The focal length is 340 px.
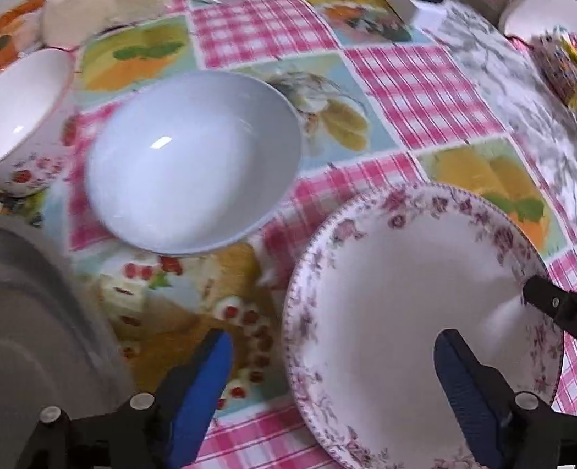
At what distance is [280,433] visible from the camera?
0.158 m

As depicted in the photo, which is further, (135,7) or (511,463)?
(135,7)

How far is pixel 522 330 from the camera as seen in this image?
173mm

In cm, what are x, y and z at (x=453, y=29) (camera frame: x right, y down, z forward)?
(19.6, -26.1, 32.9)

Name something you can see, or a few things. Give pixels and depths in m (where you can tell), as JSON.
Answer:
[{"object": "red-rimmed bowl", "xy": [14, 121]}, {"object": "white bowl", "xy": [192, 159], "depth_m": 0.199}]

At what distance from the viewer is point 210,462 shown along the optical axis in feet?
0.487

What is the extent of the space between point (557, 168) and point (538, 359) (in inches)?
8.12

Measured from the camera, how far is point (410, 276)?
0.630ft

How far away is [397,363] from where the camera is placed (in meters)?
0.173

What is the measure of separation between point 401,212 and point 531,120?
0.752 ft

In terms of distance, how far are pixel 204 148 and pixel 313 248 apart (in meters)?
0.094

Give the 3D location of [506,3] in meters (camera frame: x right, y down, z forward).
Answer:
(0.326, -0.374, 0.356)

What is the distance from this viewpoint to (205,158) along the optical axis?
0.659 ft

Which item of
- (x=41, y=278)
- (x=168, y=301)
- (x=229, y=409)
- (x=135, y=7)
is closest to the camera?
(x=41, y=278)

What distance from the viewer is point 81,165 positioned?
8.40 inches

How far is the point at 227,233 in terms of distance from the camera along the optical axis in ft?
0.585

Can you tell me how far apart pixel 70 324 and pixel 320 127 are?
0.204 m

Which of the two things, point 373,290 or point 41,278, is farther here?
point 373,290
